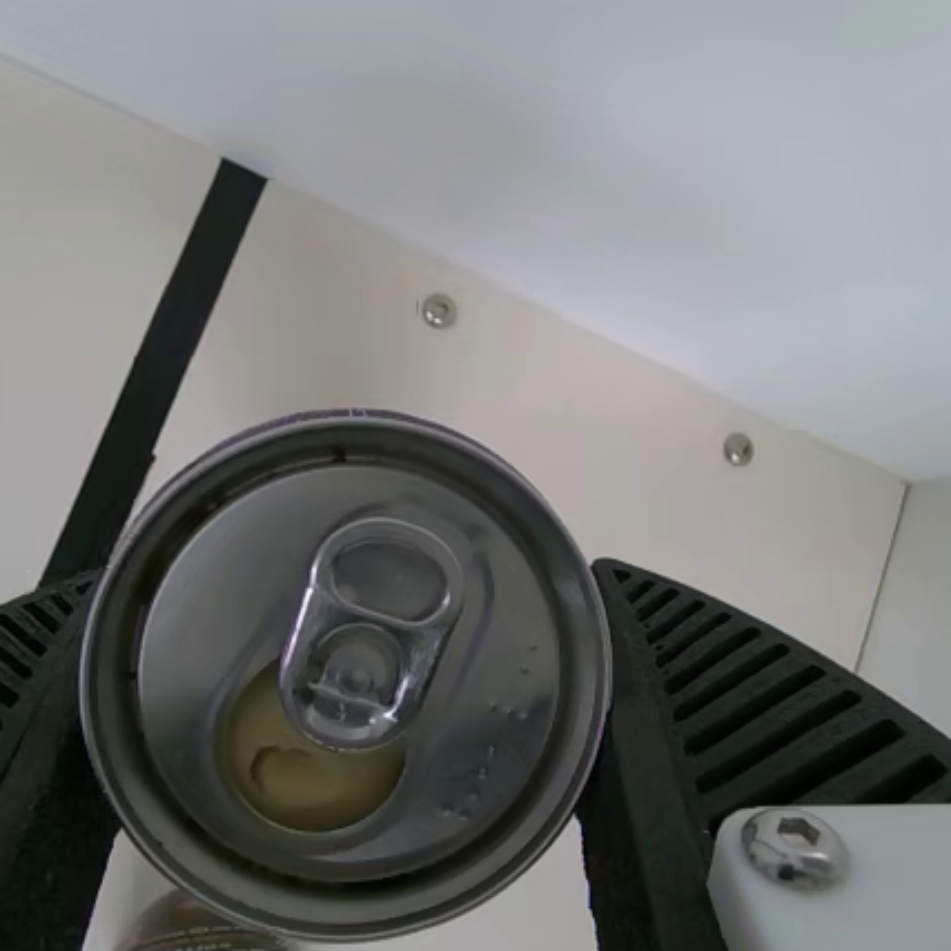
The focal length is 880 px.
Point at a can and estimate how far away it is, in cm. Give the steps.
Location: (346, 646)
Endpoints: (276, 929), (415, 419)
Span in pixels = √((415 − 276)² + (929 − 419)²) = 529 px
Physical span ≈ 5.4 cm
Depth = focal length × physical span / span in pixels = 880 × 5.4 / 529 = 9.0 cm
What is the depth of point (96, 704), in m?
0.089
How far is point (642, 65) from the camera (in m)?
0.215
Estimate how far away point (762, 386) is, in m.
0.350
